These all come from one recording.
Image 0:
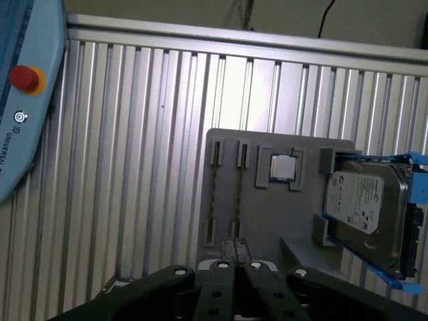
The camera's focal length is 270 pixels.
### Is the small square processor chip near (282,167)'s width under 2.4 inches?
yes

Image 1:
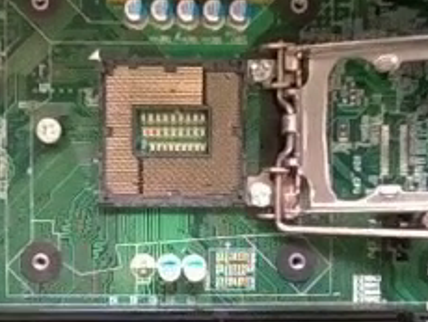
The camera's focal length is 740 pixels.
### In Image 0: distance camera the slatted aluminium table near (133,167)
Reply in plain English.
Somewhere near 14.8 inches.

